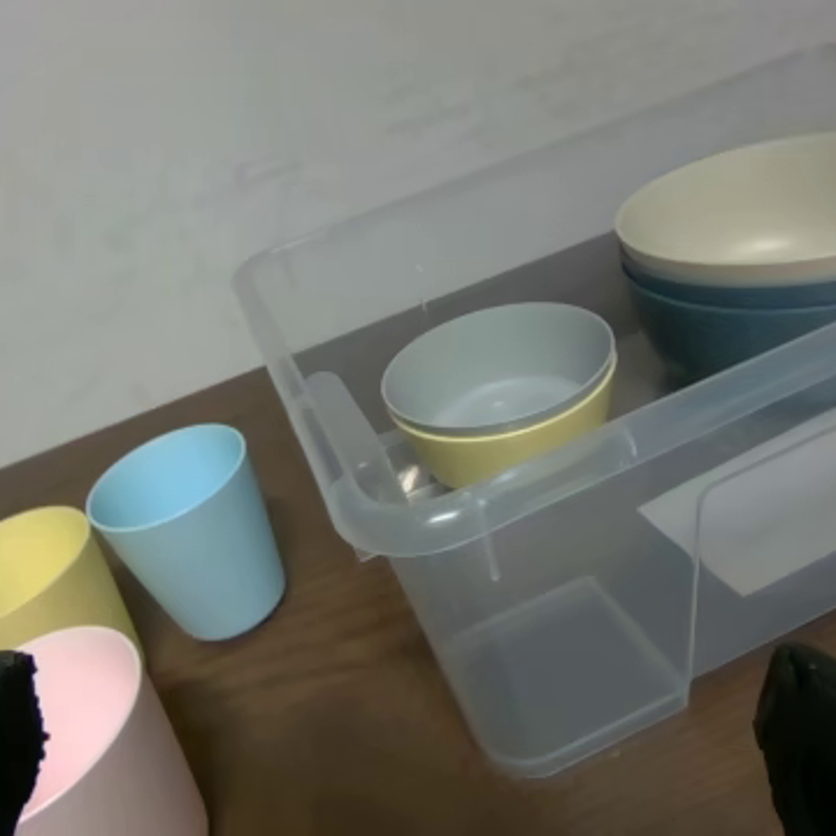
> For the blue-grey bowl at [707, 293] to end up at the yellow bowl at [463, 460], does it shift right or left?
left
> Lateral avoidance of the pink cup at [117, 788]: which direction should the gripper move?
right
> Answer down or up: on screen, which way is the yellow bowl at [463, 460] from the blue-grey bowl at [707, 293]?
down
